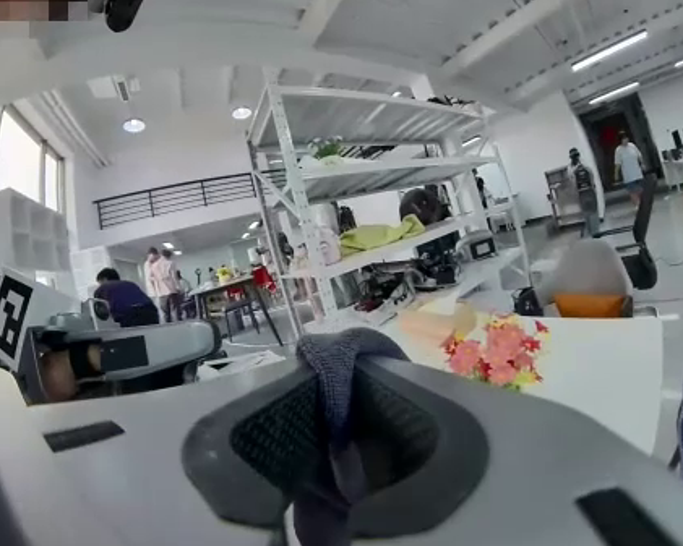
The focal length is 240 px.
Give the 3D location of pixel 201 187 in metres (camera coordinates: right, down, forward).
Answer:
(-3.830, -2.249, 5.870)

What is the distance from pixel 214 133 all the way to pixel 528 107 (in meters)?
7.76

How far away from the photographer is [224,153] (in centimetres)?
592.5

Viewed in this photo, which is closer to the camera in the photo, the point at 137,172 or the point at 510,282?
the point at 510,282

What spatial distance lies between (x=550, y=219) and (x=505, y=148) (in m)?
1.86

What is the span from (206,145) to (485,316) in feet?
24.22

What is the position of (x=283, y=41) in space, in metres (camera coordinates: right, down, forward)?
(-0.462, -1.760, 1.357)

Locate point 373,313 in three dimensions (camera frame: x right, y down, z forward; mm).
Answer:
(161, 204, 1221)

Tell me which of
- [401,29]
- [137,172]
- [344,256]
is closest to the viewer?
[344,256]

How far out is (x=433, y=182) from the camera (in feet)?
7.27

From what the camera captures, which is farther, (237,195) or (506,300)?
(237,195)

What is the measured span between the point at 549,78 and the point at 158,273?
24.065 feet

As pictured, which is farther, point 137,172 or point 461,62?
point 137,172

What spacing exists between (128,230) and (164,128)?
289.3 centimetres

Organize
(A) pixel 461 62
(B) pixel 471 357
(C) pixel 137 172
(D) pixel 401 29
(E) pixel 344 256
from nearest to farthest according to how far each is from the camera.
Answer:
(B) pixel 471 357 < (E) pixel 344 256 < (D) pixel 401 29 < (A) pixel 461 62 < (C) pixel 137 172

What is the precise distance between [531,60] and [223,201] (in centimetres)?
741.5

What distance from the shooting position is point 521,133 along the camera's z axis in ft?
13.11

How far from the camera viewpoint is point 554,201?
393.2 cm

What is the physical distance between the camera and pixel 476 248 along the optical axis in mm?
1925

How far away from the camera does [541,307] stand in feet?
3.39

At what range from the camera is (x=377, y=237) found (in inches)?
50.84

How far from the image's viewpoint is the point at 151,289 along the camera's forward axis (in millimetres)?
3775

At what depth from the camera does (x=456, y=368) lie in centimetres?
30.6
